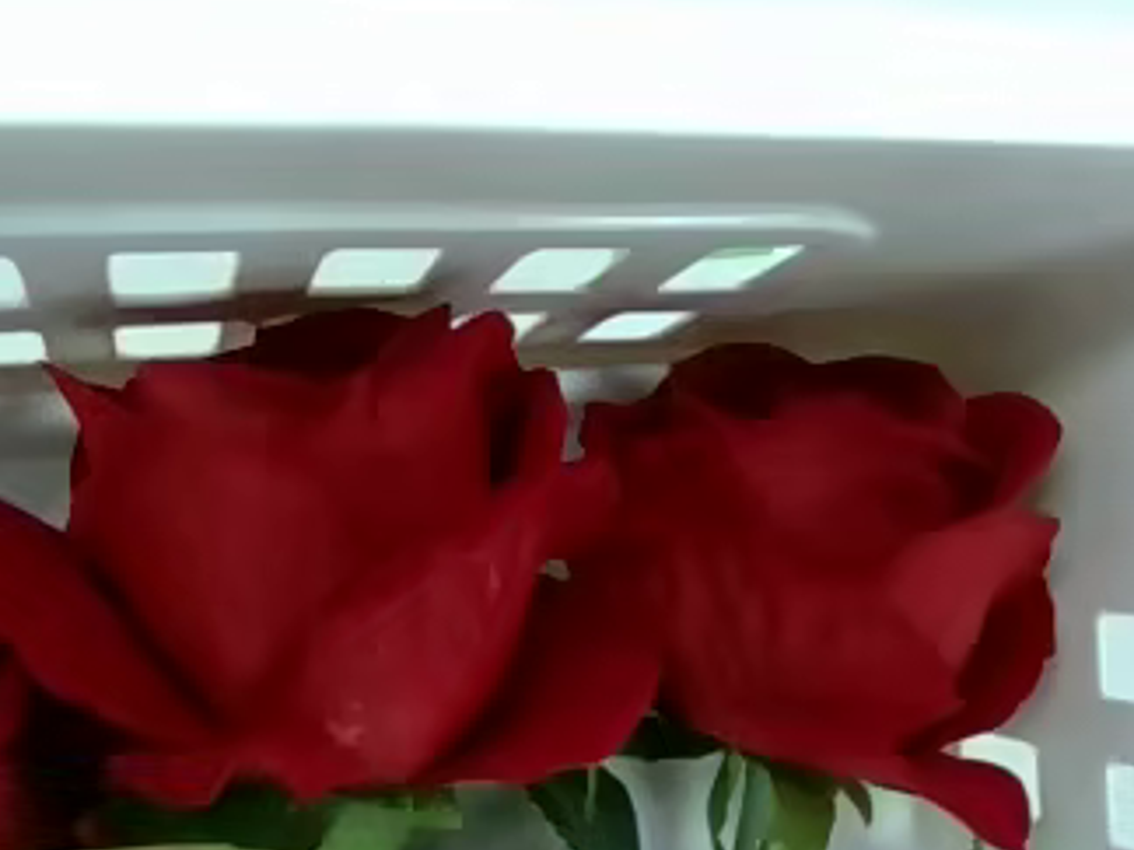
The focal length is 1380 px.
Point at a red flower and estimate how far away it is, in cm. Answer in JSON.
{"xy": [883, 575], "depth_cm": 18.5}
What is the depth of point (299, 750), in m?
0.160
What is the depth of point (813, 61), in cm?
14.2
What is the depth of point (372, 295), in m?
0.182
